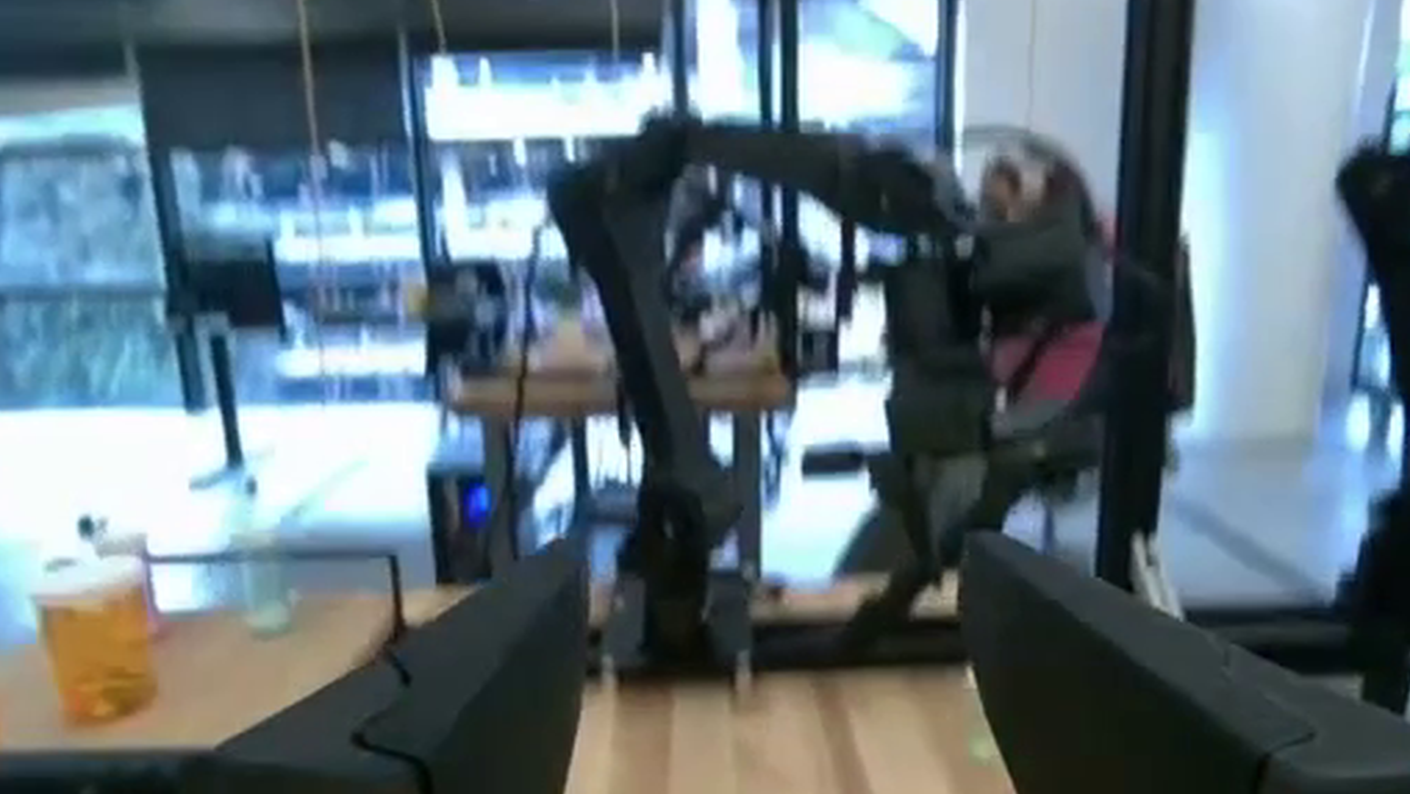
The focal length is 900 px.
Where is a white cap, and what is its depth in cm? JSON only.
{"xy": [84, 581], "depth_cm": 40.3}
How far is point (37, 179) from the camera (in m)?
4.194
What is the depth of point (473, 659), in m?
0.073
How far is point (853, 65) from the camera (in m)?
4.141
